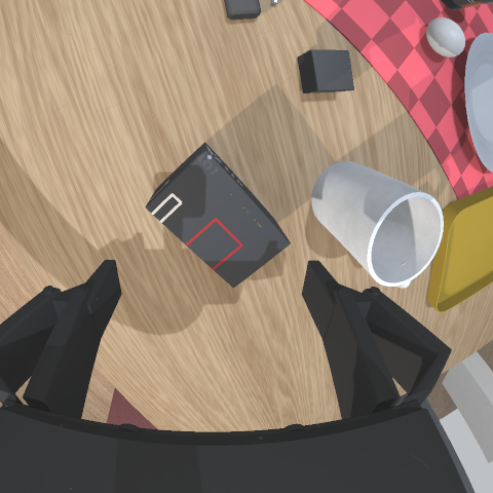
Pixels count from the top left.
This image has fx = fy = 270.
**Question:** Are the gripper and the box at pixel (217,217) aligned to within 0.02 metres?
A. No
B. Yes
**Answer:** B. Yes

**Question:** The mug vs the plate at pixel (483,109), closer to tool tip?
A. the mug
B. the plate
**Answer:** A. the mug

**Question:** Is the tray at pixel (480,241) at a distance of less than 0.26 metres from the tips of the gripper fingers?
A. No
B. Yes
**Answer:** A. No

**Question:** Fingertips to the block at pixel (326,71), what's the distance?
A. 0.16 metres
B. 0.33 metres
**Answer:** A. 0.16 metres

